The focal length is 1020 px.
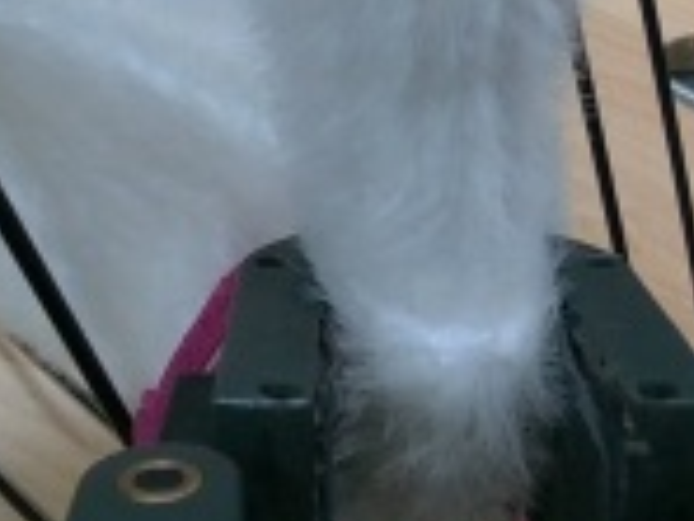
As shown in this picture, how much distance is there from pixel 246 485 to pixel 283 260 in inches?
1.25

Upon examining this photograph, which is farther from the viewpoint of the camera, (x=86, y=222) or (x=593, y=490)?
(x=86, y=222)

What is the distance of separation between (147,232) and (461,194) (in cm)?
6.3

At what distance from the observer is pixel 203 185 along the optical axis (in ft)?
0.39

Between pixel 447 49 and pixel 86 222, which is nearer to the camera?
pixel 447 49

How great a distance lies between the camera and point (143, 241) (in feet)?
0.46

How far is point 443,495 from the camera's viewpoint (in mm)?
94

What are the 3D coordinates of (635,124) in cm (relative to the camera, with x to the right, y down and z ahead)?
(10.3, -4.9, 36.5)

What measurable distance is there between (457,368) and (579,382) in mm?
10

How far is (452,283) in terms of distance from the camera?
88 millimetres

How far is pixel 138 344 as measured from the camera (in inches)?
6.28

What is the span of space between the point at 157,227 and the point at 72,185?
1.7 cm

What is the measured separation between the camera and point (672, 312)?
31.1cm

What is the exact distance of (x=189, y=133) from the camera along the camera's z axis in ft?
0.38

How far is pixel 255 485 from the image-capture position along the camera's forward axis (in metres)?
0.08

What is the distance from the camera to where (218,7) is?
113 millimetres

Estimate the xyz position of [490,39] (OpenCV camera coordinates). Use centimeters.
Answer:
(1.1, -1.7, 7.8)

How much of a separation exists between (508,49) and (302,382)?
3.0 cm

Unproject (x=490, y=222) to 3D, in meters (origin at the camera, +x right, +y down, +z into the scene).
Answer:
(0.012, -0.003, 0.086)

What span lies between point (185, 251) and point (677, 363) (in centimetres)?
7.0

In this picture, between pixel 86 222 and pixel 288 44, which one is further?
pixel 86 222
